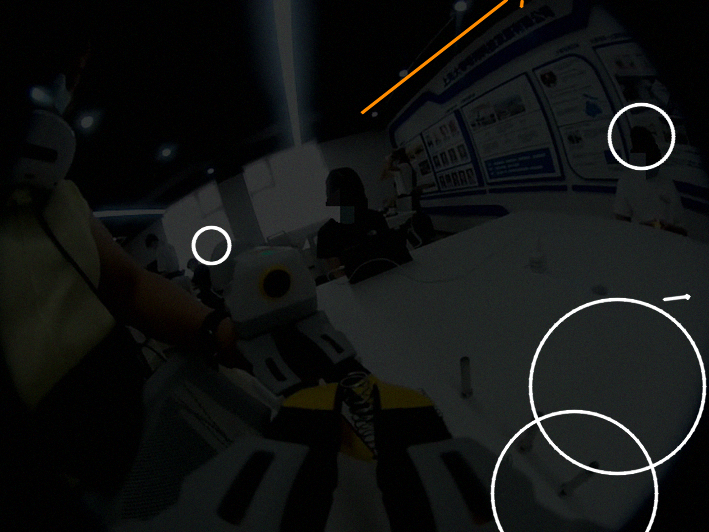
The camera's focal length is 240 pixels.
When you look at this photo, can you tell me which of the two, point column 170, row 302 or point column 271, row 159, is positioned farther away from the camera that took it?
I'd go with point column 271, row 159.
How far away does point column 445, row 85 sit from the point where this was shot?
Approximately 217.5 cm.
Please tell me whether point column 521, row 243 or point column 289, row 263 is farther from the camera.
It would be point column 521, row 243.
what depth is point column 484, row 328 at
Approximately 33.2 cm.
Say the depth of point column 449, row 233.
The camera is 392.0 cm from point column 449, row 233.
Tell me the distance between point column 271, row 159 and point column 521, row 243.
Roughly 480.6 cm.
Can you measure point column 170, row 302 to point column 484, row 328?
Roughly 47.2 cm in a straight line.
